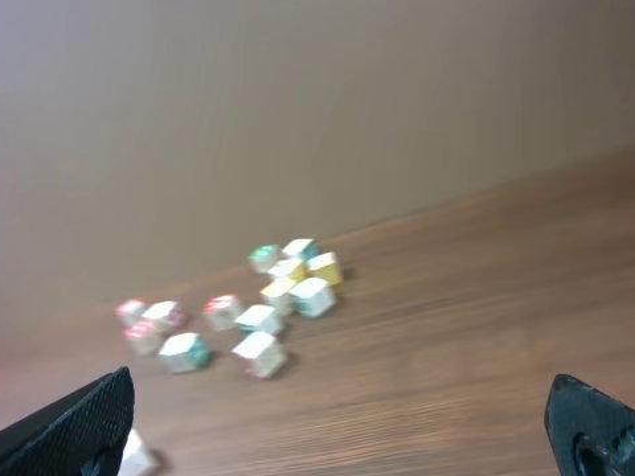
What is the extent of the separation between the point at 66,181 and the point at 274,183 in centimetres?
31.6

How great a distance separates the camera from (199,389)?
440 millimetres

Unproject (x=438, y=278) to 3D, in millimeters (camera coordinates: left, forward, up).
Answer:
(-128, 446, -42)

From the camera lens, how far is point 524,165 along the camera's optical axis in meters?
0.572

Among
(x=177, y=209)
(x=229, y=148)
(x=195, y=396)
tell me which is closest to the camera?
(x=195, y=396)

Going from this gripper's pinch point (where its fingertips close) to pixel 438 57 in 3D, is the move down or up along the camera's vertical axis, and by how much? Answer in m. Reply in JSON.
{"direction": "up", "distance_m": 0.259}

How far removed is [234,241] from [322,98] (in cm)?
25.8

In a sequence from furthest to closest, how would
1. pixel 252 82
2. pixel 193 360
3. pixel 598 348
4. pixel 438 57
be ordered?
pixel 252 82, pixel 438 57, pixel 193 360, pixel 598 348

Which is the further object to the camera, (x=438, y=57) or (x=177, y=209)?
(x=177, y=209)

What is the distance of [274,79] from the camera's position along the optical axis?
1.833 feet

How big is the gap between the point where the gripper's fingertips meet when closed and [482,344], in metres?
0.285

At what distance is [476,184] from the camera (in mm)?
591

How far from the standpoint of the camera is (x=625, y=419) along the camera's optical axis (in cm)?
6.8

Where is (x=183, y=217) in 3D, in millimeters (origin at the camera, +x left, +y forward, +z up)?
(204, 668, 31)

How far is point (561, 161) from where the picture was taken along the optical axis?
1.850 feet

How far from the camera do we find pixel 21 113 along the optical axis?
61.7 cm

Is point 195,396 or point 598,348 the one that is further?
point 195,396

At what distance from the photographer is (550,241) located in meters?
0.428

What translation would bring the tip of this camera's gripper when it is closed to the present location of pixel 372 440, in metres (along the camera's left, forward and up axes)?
(-0.035, 0.210, -0.111)

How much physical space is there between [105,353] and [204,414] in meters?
0.265

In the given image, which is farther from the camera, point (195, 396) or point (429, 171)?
point (429, 171)

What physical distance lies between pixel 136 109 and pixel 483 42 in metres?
0.461

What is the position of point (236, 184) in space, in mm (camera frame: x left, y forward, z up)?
(117, 633, 78)

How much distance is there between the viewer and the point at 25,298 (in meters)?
0.773

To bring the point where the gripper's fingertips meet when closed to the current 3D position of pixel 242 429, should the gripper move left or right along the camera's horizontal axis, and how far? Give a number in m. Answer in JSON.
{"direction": "left", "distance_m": 0.068}

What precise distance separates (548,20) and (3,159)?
0.768 meters
